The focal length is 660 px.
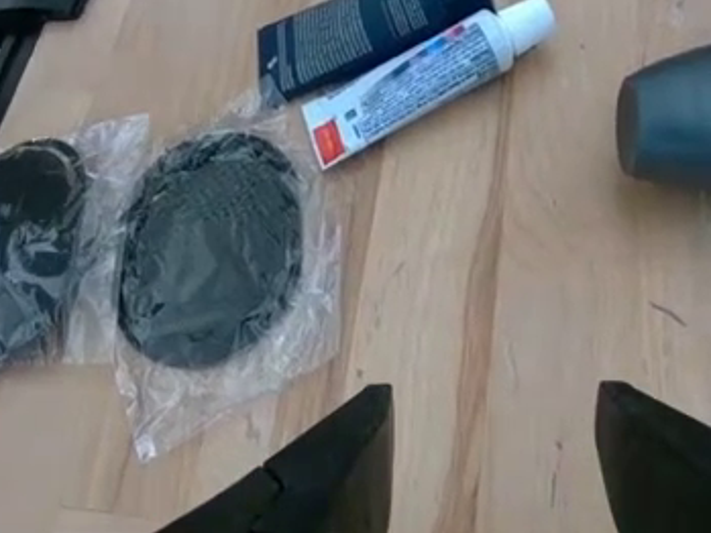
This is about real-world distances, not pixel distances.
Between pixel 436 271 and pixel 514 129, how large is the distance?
0.209 ft

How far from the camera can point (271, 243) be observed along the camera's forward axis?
0.243 meters

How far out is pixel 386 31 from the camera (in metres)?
0.258

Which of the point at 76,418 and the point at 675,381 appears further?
the point at 76,418

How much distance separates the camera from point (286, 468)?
0.241 feet

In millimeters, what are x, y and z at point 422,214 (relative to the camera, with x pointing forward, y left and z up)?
(239, -25, 19)

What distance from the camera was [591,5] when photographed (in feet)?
0.851

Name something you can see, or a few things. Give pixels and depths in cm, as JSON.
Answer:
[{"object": "flat dark packet", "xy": [369, 15], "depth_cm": 26.1}, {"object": "white printed tube", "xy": [426, 78], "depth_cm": 24.5}]

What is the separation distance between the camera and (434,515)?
0.193 m

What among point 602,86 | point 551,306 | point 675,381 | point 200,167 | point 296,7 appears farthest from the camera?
point 296,7

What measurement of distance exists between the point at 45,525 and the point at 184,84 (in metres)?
0.184

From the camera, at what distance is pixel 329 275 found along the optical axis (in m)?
0.235

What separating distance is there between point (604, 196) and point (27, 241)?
21.5 cm

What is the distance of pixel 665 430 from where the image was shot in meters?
0.080

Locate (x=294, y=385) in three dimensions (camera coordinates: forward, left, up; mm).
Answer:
(225, 20, -40)

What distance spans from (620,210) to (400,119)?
8.7cm

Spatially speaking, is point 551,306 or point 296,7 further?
point 296,7

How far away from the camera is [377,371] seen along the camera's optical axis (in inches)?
8.59
